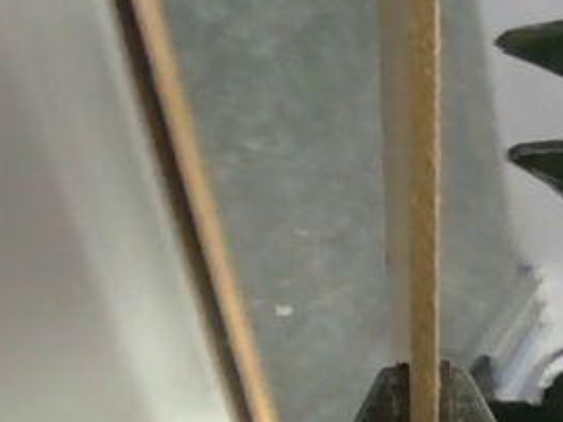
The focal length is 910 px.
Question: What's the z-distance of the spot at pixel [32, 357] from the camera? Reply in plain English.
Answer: The depth is 397 millimetres.

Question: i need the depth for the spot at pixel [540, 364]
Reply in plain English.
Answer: I'd estimate 1025 millimetres.

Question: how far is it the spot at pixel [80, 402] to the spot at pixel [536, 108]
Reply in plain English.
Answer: It's about 675 millimetres.

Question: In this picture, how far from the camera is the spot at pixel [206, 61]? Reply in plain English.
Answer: Somewhere near 518 millimetres.

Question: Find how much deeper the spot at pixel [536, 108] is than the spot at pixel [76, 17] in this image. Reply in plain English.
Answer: Around 515 millimetres, I think.

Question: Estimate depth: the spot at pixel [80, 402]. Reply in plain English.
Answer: Its depth is about 417 millimetres.

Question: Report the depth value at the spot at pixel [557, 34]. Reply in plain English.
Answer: Around 480 millimetres.

